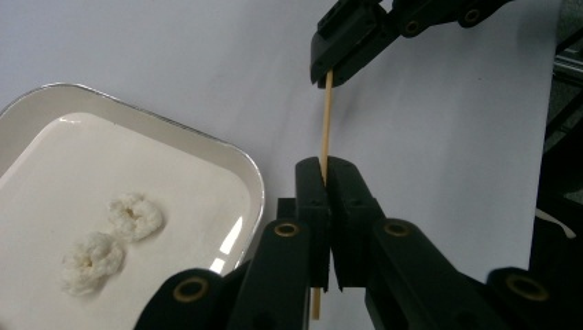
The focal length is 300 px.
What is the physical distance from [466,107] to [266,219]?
13.2cm

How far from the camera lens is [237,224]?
14.9 cm

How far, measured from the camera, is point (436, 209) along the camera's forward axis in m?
0.152

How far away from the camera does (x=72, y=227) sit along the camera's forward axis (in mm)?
150

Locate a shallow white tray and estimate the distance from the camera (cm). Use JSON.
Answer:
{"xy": [241, 171], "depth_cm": 15.4}

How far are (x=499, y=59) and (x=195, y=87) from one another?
19.0 centimetres

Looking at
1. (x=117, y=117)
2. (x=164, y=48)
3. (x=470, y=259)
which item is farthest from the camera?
(x=164, y=48)

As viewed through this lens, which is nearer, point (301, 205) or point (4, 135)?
point (301, 205)

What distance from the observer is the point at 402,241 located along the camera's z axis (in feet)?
0.207

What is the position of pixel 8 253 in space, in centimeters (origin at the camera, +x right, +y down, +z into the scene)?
(-13.9, 4.3, 14.5)

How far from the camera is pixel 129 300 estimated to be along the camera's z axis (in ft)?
0.448

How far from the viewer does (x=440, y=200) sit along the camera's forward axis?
6.06 inches

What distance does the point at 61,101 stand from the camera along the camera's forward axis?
168 millimetres

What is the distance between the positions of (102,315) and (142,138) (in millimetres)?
90

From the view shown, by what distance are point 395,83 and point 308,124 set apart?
60 mm

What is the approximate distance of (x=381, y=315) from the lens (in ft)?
0.211

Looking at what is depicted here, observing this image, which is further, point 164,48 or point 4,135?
point 164,48

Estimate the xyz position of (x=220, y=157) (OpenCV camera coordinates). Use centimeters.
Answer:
(-3.7, -0.4, 15.5)
